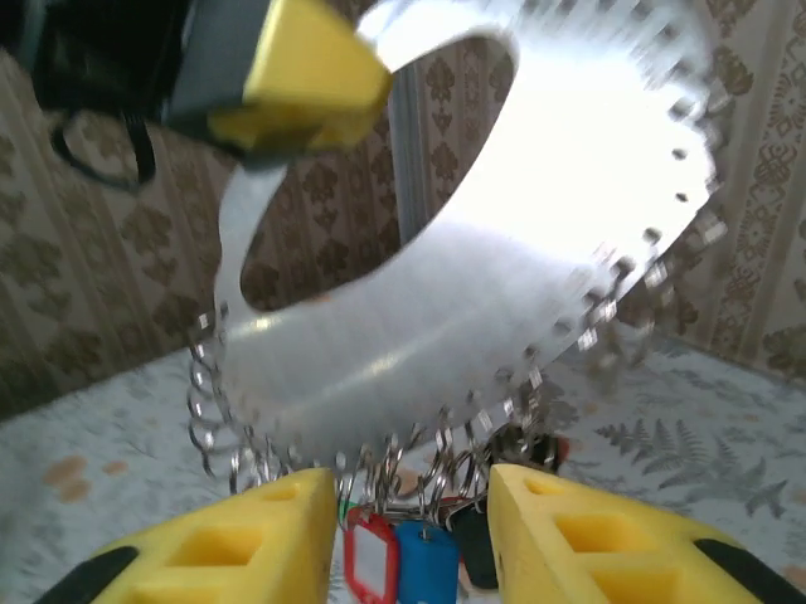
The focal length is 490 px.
What advance is still needed to bring the fingertips level with the metal plate near (595, 166)? [m] 0.048
Please tell me if, in the camera image, the end effector must shift up or down to be aimed at the metal plate near (595, 166). up
Which way is the metal plate near (595, 166) from the fingertips, left or right, and how far? [m] 0.044 to the right
